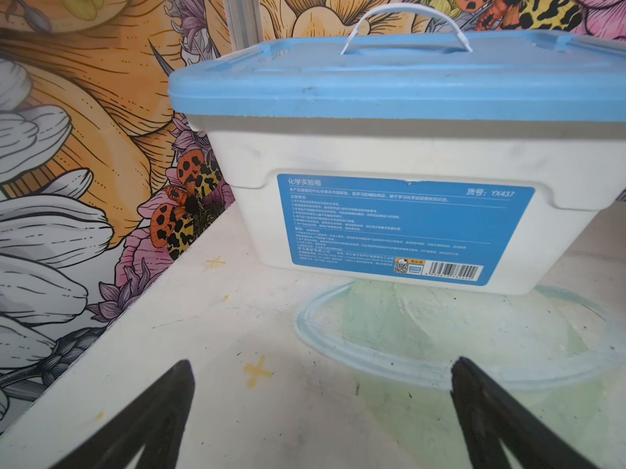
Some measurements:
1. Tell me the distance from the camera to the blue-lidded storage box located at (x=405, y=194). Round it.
18 centimeters
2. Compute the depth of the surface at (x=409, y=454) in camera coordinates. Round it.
17 centimeters
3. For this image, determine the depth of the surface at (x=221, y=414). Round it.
19 centimeters
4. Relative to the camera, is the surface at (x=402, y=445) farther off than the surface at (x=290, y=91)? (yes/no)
yes
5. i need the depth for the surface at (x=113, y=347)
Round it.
24 centimeters
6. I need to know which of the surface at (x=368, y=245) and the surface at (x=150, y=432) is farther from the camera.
the surface at (x=368, y=245)
